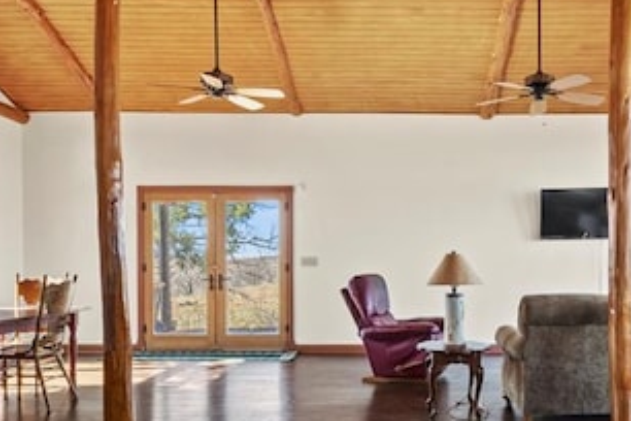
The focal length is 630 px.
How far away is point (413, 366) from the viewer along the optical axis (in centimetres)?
579

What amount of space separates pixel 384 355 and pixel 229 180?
11.5 ft

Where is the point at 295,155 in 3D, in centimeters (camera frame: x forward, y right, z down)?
(828, -21, -69)

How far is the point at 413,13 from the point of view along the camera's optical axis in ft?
21.4

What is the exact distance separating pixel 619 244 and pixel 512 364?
1.25 meters

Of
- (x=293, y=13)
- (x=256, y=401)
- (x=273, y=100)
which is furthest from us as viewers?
(x=273, y=100)

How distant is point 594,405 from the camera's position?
4.06 m

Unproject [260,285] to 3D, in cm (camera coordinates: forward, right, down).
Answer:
(826, -66, 99)

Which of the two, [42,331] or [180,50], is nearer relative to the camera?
[42,331]

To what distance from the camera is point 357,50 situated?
7115mm

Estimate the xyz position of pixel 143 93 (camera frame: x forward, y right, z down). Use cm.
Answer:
(818, -204, -140)

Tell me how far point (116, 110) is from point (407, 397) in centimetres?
314

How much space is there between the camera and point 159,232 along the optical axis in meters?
8.51

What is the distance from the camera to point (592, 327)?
407cm

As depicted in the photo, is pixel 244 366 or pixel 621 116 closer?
pixel 621 116

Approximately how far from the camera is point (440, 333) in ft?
19.1

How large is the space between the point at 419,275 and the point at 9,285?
516 cm

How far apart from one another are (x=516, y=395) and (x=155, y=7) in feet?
16.8

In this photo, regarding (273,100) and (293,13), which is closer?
(293,13)

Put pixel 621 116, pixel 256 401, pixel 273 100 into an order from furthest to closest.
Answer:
pixel 273 100 → pixel 256 401 → pixel 621 116

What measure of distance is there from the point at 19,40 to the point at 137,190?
2.12 m

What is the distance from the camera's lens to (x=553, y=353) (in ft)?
13.5

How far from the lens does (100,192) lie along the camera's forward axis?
4.30 m
